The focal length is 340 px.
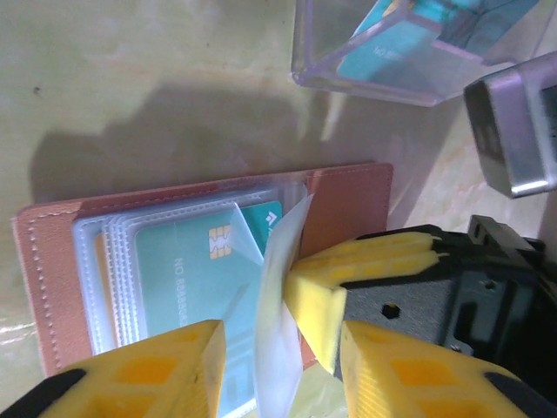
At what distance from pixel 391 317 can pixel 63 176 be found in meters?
0.110

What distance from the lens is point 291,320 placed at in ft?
0.497

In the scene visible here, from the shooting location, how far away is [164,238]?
105mm

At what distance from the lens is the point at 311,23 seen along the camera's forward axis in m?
0.132

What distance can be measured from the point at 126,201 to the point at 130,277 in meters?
0.023

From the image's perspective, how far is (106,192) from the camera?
4.09 inches

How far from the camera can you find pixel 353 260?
0.141 meters

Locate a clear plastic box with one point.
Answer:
(383,65)

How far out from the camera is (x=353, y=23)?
0.478ft

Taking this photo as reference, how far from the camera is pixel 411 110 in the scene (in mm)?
186

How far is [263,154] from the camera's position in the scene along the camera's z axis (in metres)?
0.135

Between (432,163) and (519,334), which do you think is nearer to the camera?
(519,334)

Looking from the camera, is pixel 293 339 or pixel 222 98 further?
pixel 293 339

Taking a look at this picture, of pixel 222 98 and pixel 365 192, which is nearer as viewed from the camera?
pixel 222 98

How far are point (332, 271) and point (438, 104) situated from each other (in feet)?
0.431

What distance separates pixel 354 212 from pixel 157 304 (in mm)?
102

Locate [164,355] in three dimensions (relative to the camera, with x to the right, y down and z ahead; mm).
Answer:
(-24, 31, 71)

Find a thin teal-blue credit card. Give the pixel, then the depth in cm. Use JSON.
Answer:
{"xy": [183, 287], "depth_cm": 11.3}

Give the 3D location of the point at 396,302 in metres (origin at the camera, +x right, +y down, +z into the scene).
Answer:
(0.039, 0.031, 0.112)
